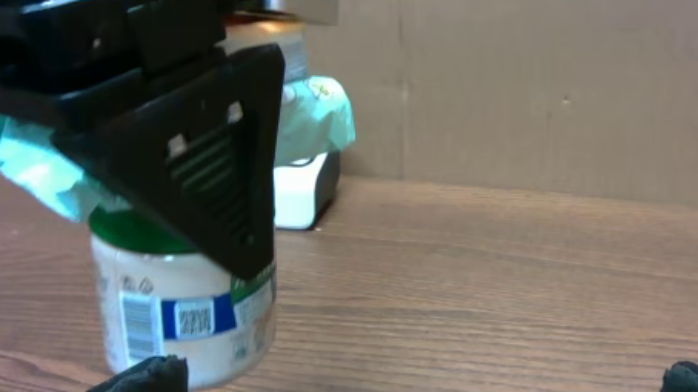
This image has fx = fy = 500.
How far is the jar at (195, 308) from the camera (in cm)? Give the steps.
Real size ≈ 6.3 cm
Opposite edges: (97, 285), (275, 328)
Size in the image = √((275 − 97)² + (328 − 285)²) = 183 px
Distance = focal length × real size / size in the image = 500 × 6.3 / 183 = 17.2 cm
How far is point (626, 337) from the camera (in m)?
0.382
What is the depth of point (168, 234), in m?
0.157
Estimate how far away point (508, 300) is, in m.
0.423
